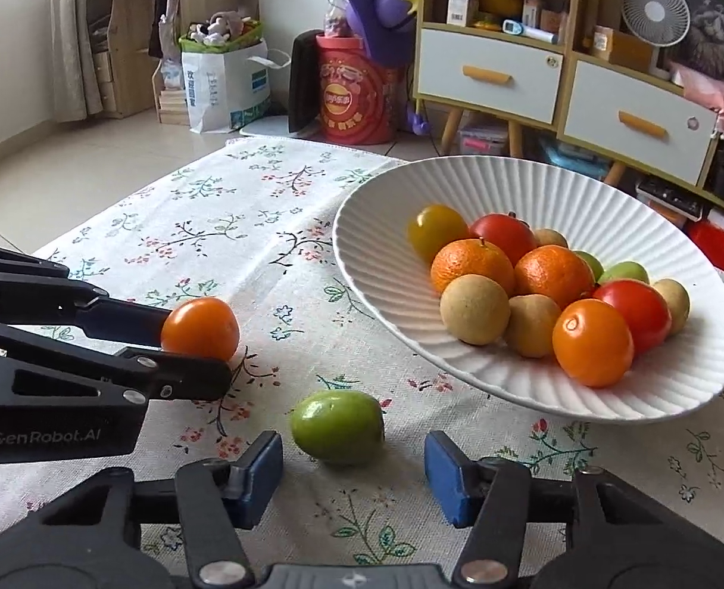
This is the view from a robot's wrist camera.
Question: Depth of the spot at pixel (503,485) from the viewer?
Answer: 80mm

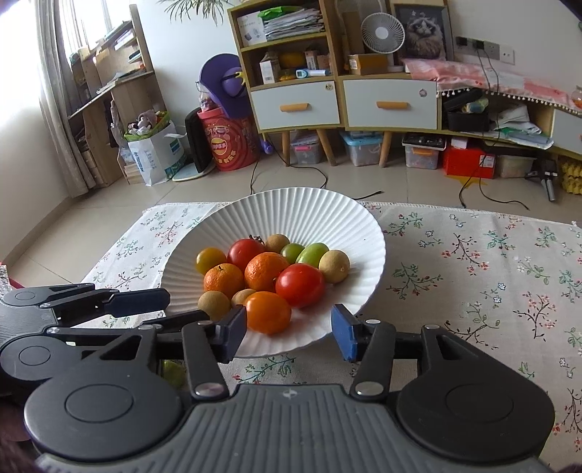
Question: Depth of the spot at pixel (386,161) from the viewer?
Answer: 1056mm

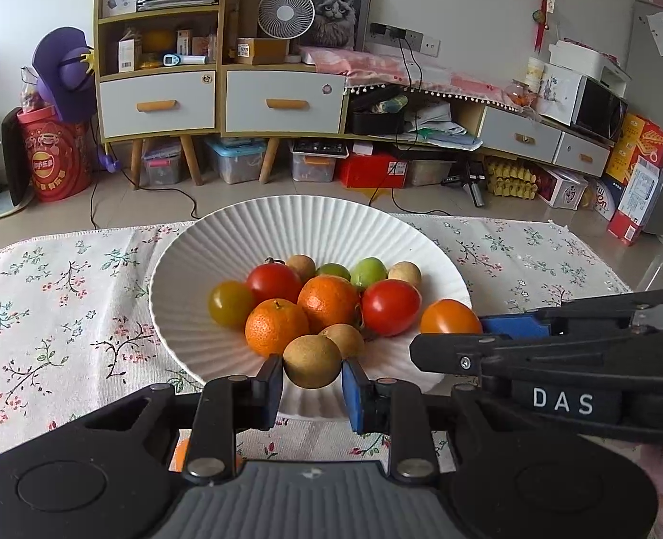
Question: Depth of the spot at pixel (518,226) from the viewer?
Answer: 428mm

